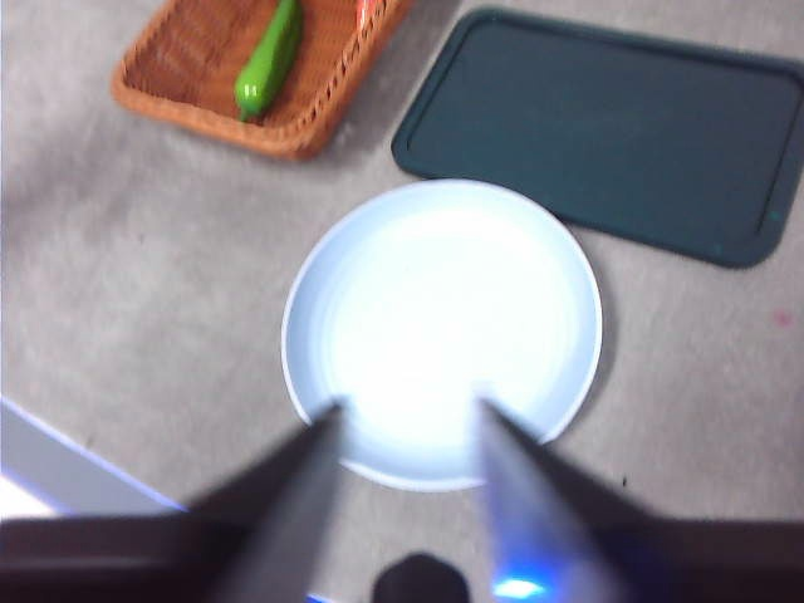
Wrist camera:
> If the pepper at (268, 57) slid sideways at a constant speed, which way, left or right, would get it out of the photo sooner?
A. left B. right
A
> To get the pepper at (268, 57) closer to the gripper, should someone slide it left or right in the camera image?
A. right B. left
A
